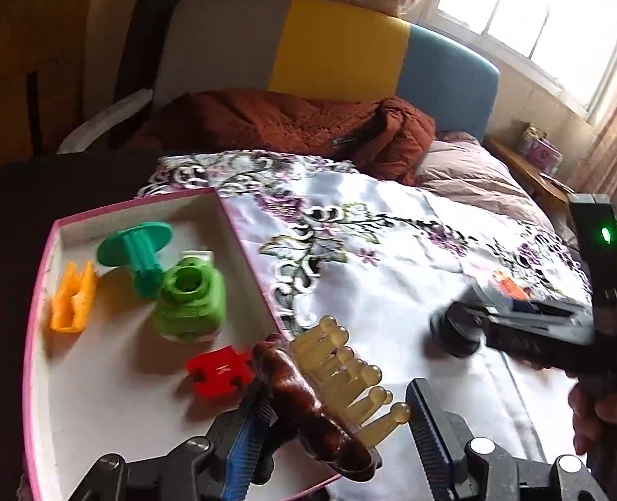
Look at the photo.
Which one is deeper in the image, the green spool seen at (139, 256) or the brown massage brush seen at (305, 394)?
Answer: The green spool
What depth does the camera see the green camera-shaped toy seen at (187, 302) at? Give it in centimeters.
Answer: 20 cm
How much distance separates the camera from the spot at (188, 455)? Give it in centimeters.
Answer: 6 cm
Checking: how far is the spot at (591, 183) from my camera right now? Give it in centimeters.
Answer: 117 cm
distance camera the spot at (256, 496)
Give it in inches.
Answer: 6 in
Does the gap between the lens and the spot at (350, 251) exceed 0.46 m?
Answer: No
